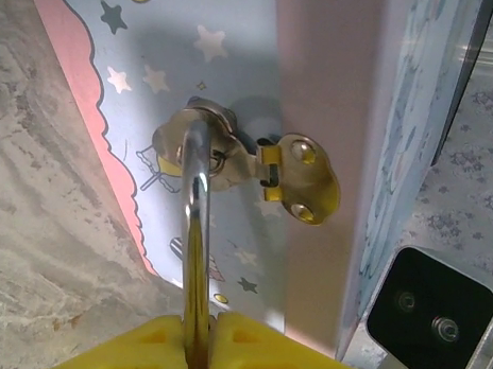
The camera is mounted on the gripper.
Operator: Need to know: does aligning with the hasp seen at <301, 178> require a leftward move of the jaws?
(1) Yes
(2) No
Robot: 2
Operator: In this wrist-cam shot, should you move up or down to point straight at the padlock seen at <197, 236>?
(1) down
(2) up
Robot: 2
